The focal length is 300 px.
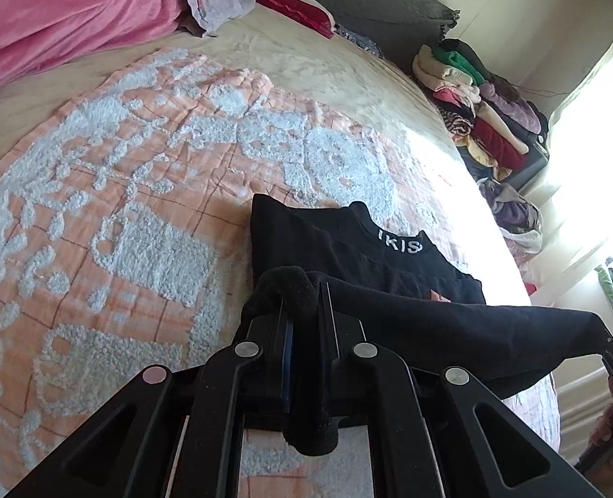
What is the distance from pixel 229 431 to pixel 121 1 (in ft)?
1.892

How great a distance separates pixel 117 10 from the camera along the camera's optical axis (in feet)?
0.962

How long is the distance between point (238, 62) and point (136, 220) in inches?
18.74

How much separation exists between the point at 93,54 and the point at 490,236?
97.3 centimetres

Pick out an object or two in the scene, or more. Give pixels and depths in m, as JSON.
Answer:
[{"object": "peach quilt", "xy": [88, 213], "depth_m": 0.208}]

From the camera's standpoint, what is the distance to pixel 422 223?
49.9 centimetres

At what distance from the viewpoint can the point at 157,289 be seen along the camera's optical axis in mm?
215

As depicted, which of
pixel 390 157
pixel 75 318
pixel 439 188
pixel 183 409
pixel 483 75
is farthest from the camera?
pixel 483 75

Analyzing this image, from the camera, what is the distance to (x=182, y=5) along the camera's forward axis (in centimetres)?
45.3

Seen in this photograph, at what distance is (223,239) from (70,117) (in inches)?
9.58

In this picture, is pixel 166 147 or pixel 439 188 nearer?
pixel 166 147

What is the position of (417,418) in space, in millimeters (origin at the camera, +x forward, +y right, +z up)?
(53, 24, -37)

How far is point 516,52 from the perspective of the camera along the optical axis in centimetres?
161.2

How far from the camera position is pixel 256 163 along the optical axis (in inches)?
13.95

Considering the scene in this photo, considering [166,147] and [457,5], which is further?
[457,5]

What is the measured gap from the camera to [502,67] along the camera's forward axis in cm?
176.0

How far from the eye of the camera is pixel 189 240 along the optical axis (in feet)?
0.828

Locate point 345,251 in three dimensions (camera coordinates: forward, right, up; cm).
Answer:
(31.2, 4.2, -0.3)
